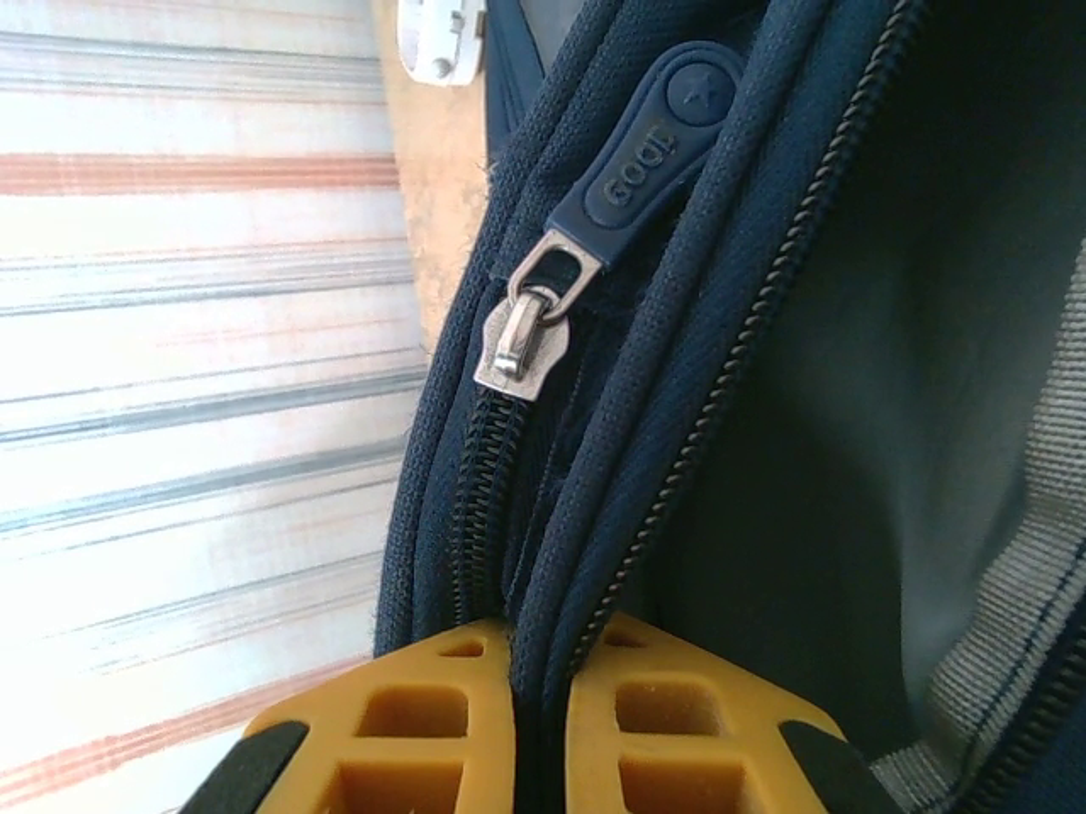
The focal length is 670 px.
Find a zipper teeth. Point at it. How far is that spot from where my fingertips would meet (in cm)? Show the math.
Where the fingertips would meet: pixel (543, 643), depth ≈ 9.4 cm
Zipper teeth: pixel (499, 416), depth ≈ 8.1 cm
Ahead = object depth - fingertip depth = 8.1 - 9.4 = -1.3 cm
Right of the fingertips ≈ -0.5 cm
Down from the fingertips ≈ -3.2 cm
Total distance = √(ahead² + right² + down²) = √((-1.3)² + (-0.5)² + (-3.2)²) = 3.5 cm
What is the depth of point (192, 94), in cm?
62.7
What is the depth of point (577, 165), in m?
0.080
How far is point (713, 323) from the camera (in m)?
0.068
